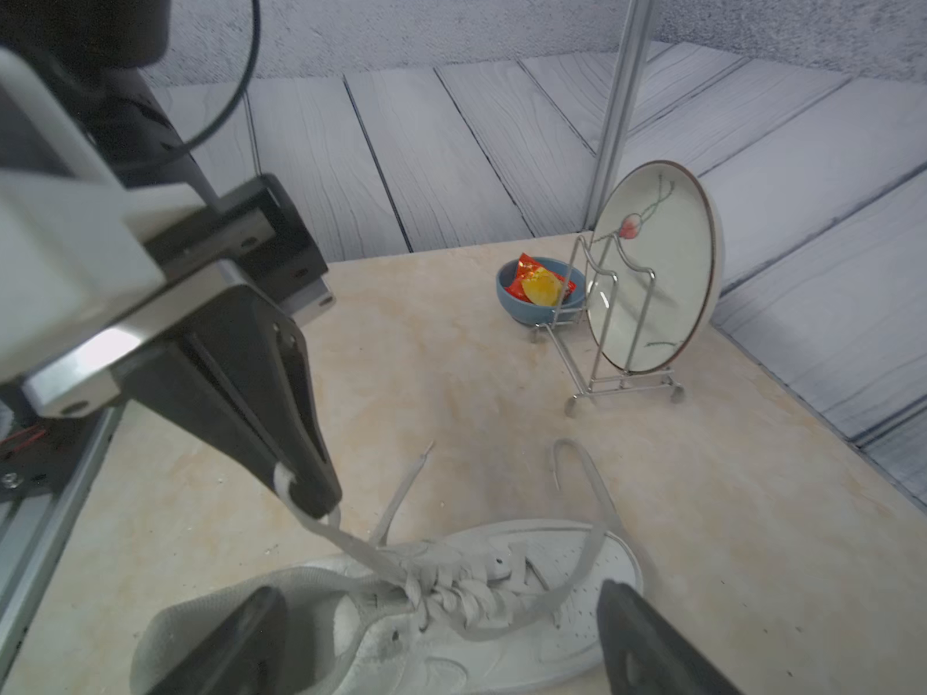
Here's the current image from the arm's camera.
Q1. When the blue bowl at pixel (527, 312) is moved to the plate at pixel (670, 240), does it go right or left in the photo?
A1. right

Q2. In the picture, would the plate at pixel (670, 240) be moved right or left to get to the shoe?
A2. left

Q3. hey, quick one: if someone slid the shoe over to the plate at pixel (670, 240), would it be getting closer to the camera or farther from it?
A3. farther

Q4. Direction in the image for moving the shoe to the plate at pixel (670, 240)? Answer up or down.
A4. up

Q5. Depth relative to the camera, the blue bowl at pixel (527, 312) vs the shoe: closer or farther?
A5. farther

